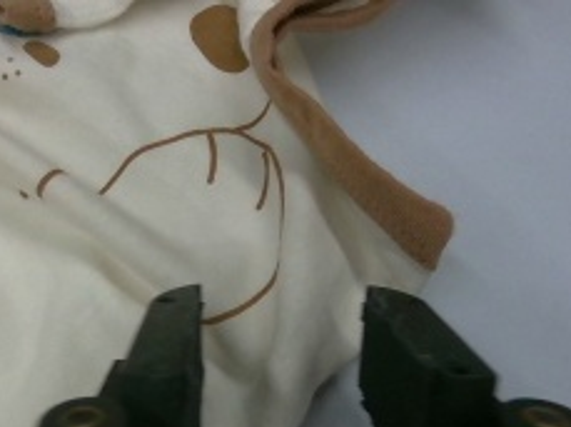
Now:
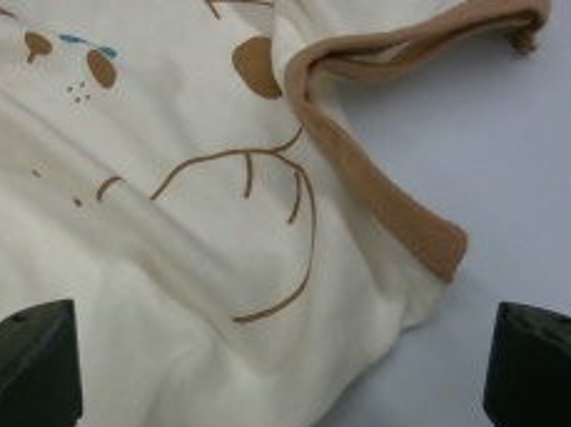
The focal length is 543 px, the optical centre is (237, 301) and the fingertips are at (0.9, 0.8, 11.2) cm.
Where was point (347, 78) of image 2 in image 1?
[315, 33]
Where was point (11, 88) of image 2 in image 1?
out of view
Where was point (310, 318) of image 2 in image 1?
[282, 316]
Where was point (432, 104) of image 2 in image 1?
[410, 64]
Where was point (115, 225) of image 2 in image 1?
[65, 222]
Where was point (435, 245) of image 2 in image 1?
[417, 228]
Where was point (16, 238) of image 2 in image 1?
out of view
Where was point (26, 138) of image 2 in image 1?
out of view
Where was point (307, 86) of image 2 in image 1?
[274, 52]
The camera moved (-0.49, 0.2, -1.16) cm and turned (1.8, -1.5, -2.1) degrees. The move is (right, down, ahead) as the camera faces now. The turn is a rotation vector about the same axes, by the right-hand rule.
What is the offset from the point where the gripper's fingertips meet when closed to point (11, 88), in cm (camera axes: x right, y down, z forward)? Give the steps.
In image 1: out of view, so can't triangulate
Estimated depth ≈ 14.5 cm
Right of the camera = (x − centre x) × depth ÷ focal length = (11 − 237) × 14.5 ÷ 543 = -6.0 cm
Down from the camera = (y − centre y) × depth ÷ focal length = (88 − 301) × 14.5 ÷ 543 = -5.7 cm
Offset = (right, down, depth) − fingertips = (-6.0, -5.7, 14.5) − (0.9, 0.8, 11.2) = (-6.9, -6.5, 3.3) cm
Would the fingertips close on that exact spot? no
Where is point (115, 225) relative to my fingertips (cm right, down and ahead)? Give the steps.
In image 1: (65, 222)
Lens distortion: small
Without the rotation = (65, 222) rotated by (-1.8, 1.5, 2.1) degrees = (84, 234)
Shift in x = 84 − 115 = -31 px
Pixels from centre = 84 − 237 = -153 px
Depth = (focal length × move right − pixels from centre × move ahead) ÷ shift = (543 × (-0.49) − (-153) × (-1.16)) ÷ (-31) = (-266.07 − 177.48) ÷ (-31) = -443.55 ÷ (-31) = 14.3 cm
Right of the camera = (x − centre x) × depth ÷ focal length = (115 − 237) × 14.3 ÷ 543 = -3.2 cm
Down from the camera = (y − centre y) × depth ÷ focal length = (225 − 301) × 14.3 ÷ 543 = -2.0 cm
Offset = (right, down, depth) − fingertips = (-3.2, -2.0, 14.3) − (0.9, 0.8, 11.2) = (-4.1, -2.8, 3.1) cm
Would the fingertips close on that exact spot? no
